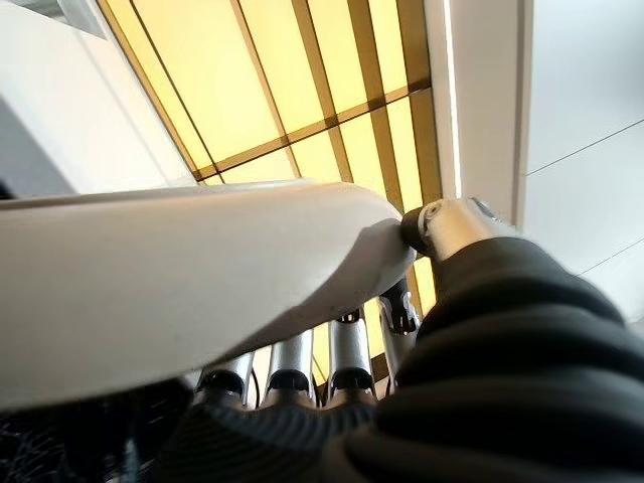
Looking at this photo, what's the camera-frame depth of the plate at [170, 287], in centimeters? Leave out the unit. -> 7.2
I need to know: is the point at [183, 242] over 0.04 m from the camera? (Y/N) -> Y.
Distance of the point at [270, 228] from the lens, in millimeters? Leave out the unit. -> 84
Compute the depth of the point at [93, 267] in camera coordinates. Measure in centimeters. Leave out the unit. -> 6.8
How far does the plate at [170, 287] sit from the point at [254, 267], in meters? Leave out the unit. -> 0.020
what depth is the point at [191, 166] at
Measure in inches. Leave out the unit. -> 31.7
